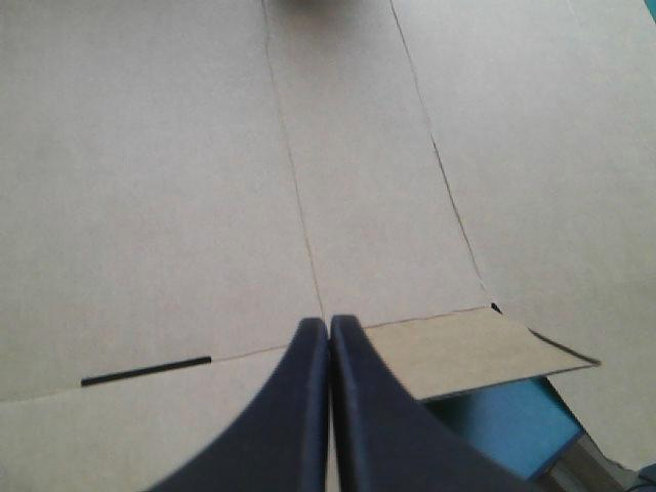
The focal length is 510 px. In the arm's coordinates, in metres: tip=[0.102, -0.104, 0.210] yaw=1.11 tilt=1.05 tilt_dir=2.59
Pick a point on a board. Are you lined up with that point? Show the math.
Board: at (205, 185)
Where the gripper would land if it went straight down: (282, 487)
Error right in the image ≈ -0.055 m
Error up in the image ≈ 0.176 m
Image right, in the arm's axes = (cos(yaw), sin(yaw)) = (cos(1.11), sin(1.11)) = (0.445, 0.896)
Image up, in the arm's axes = (-sin(yaw), cos(yaw)) = (-0.896, 0.445)
Move = error right · image right + error up · image up = -0.055 · (0.445, 0.896) + 0.176 · (-0.896, 0.445) = (-0.182, 0.029) m
Target = tip + move = (0.102, -0.104) + (-0.182, 0.029) = (-0.080, -0.075) m
Distance to move = √((-0.182)² + 0.029²) = 0.184 m
Lined up (within 0.02 m)? 0.184 ≥ 0.02, so no
